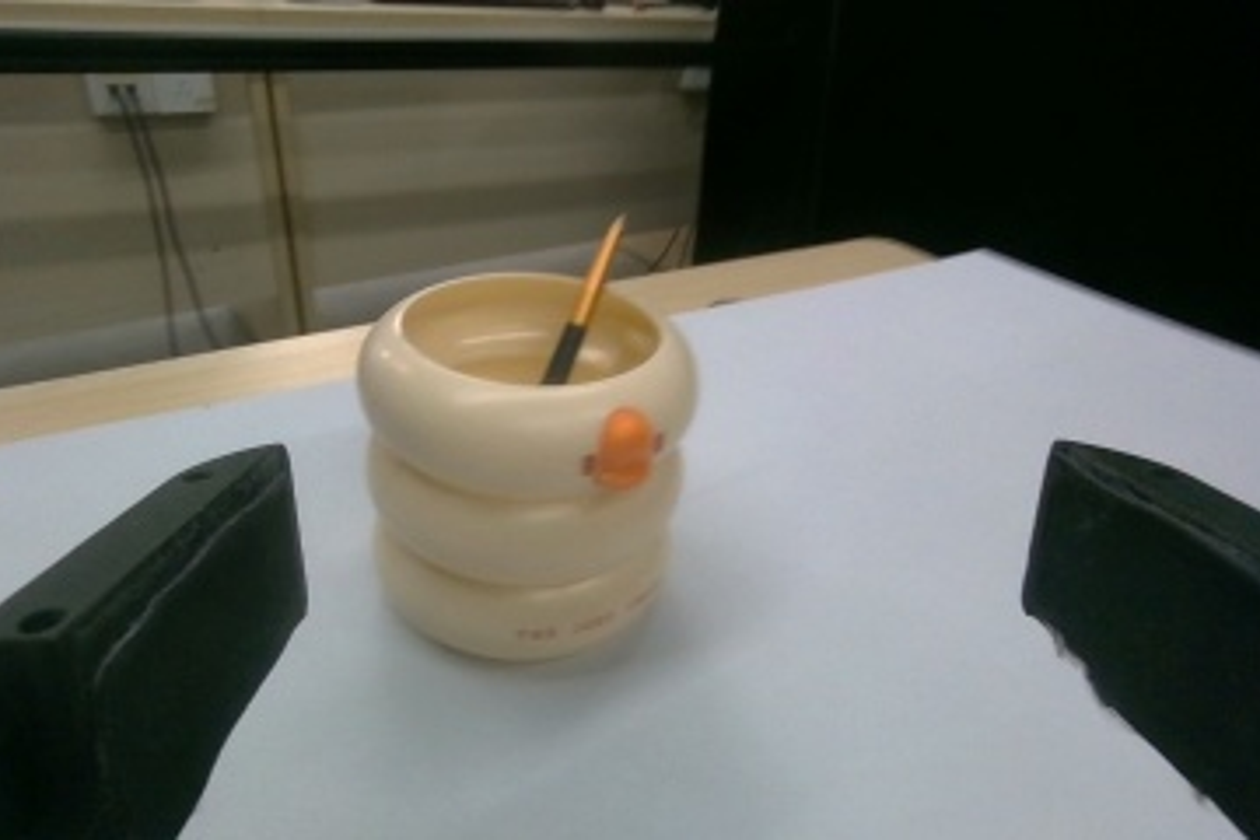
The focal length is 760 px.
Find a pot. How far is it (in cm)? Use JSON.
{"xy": [526, 467], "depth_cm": 19.6}
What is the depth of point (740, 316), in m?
0.49
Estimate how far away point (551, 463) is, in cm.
19.6
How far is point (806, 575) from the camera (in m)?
0.29
